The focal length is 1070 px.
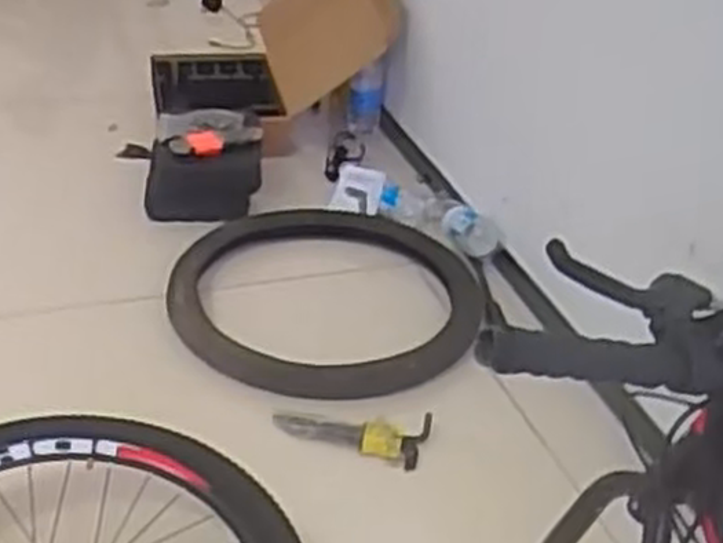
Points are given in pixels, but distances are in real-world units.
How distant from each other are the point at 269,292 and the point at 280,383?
0.25m

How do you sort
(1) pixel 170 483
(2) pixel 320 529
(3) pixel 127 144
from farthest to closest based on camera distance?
(3) pixel 127 144
(2) pixel 320 529
(1) pixel 170 483

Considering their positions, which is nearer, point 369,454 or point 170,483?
point 170,483

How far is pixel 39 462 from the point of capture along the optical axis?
1213 millimetres

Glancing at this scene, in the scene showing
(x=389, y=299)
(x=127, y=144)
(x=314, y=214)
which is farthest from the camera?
(x=127, y=144)

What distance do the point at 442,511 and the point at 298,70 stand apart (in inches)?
43.52

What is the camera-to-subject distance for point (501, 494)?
131.9 centimetres

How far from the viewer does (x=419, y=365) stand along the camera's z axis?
4.995 ft

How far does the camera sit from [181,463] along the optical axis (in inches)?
47.46

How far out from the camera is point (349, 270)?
1742 mm

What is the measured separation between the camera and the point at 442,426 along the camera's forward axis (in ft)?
4.63

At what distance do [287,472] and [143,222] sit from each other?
814mm

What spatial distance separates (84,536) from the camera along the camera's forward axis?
124.2 cm

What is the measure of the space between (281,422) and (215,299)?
334 mm

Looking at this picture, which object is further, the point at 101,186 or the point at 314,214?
the point at 101,186

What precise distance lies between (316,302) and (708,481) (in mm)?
896

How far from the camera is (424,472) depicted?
54.11 inches

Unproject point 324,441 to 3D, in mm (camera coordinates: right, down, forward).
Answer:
(-51, 229, 1426)

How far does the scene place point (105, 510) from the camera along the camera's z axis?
1.27m

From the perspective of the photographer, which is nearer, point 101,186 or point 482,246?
point 482,246

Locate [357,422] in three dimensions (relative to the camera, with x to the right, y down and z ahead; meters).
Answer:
(-0.007, 0.204, 1.434)

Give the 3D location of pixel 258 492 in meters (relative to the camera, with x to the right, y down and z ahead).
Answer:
(-0.121, 0.257, 1.229)

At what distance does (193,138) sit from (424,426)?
2.277 feet
